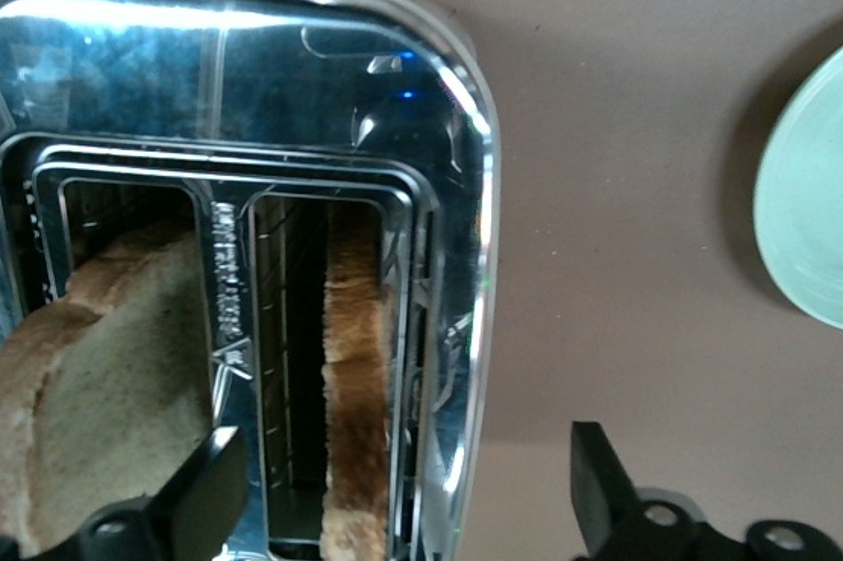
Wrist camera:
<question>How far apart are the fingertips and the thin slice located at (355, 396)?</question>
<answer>Roughly 2.5 centimetres</answer>
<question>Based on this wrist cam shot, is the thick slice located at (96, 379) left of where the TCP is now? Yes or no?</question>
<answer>Yes</answer>
